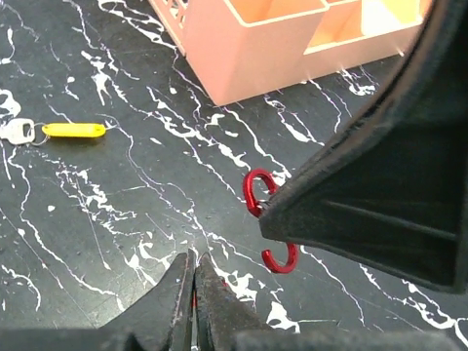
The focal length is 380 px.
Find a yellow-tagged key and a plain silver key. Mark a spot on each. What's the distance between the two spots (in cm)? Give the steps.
Yellow-tagged key: pixel (87, 131), depth: about 30.4 cm
Plain silver key: pixel (14, 133), depth: about 30.0 cm
Gap in the image plane: about 5.7 cm
Depth gap = 30.4 - 30.0 = 0.4 cm
Distance = sqrt(gap in the image plane^2 + depth gap^2) = sqrt(5.7^2 + 0.4^2) = 5.7 cm
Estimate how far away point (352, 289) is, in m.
0.302
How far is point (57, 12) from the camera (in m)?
0.365
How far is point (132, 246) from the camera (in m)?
0.283
